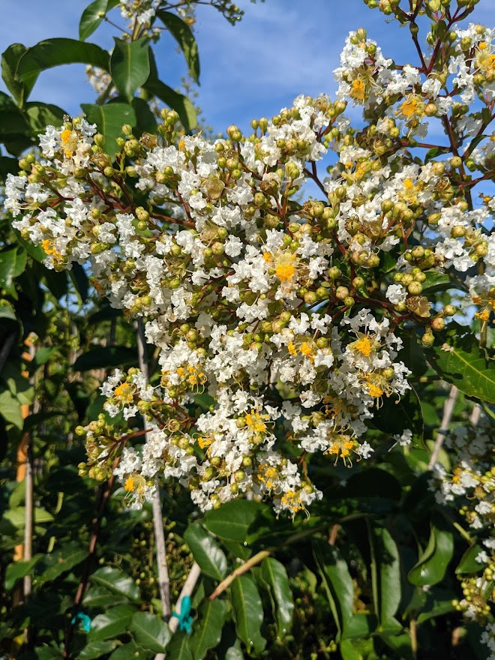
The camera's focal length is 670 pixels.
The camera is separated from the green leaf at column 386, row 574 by 60.2 cm.
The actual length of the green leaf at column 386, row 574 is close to 8.5 cm.
